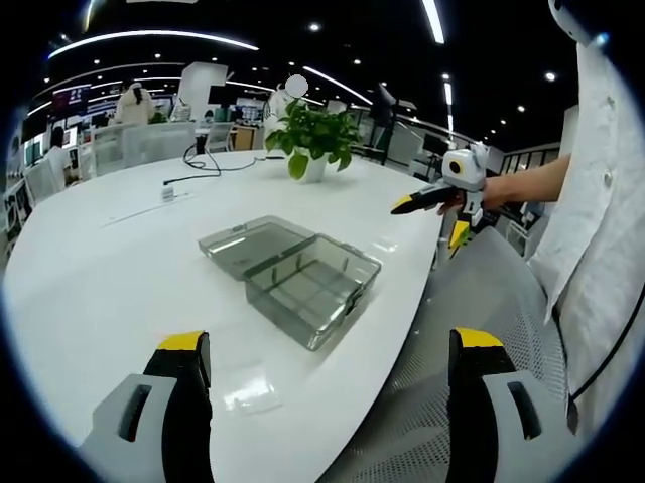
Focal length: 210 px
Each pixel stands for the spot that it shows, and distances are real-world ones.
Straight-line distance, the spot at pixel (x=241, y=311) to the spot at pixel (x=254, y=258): 82 millimetres.
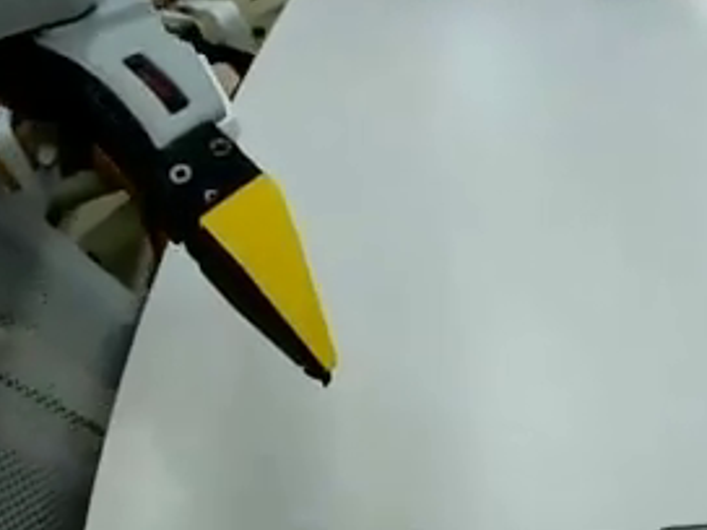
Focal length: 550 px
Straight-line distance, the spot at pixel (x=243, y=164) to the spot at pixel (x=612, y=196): 215 millimetres.
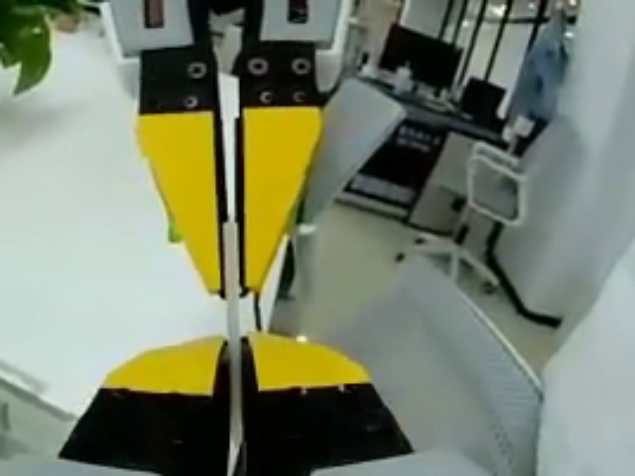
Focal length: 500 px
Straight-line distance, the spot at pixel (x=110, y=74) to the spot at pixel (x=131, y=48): 1209 millimetres.
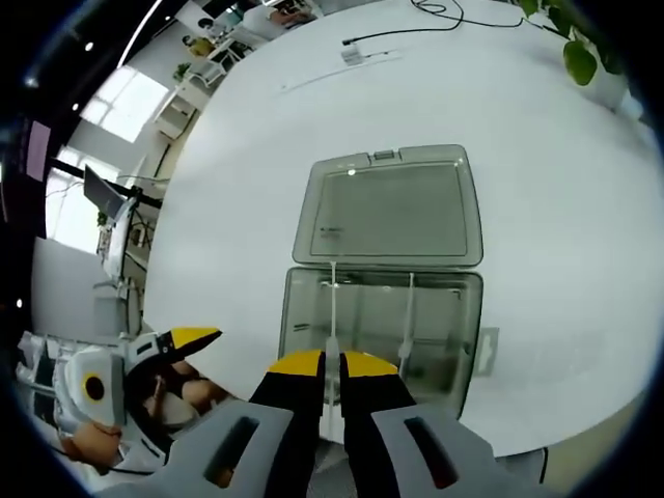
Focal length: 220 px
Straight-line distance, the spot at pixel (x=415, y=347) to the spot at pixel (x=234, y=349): 241 millimetres.
